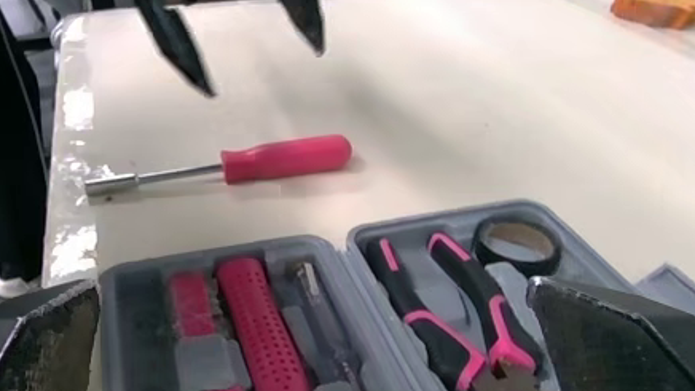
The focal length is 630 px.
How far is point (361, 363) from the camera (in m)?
0.266
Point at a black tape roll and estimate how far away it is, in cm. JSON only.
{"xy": [526, 244], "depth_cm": 32.1}
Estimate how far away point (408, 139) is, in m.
0.437
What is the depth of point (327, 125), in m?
0.460
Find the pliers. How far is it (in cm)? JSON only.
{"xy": [501, 377], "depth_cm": 25.4}
